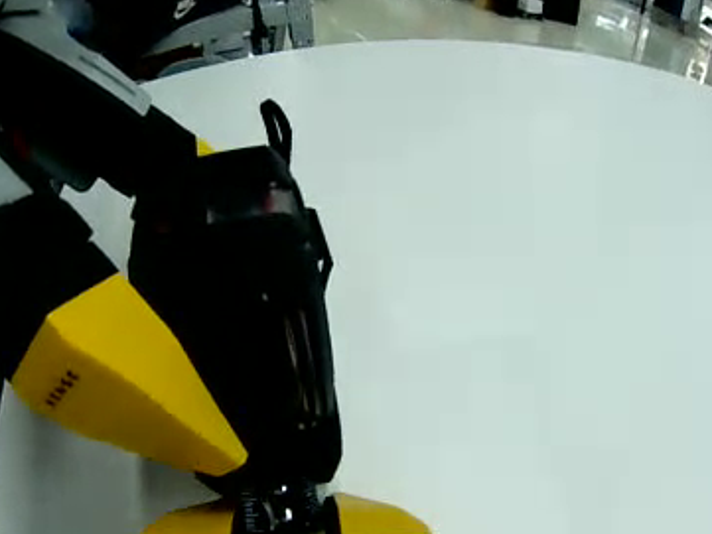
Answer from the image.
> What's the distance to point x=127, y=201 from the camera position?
Roughly 22.5 centimetres.
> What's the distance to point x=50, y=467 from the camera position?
Roughly 11.5 centimetres.
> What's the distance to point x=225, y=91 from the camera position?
Roughly 32.8 centimetres.
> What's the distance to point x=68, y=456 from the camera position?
Roughly 11.9 centimetres.
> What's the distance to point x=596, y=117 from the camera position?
Roughly 32.3 centimetres.
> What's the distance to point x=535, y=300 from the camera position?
Roughly 17.7 centimetres.
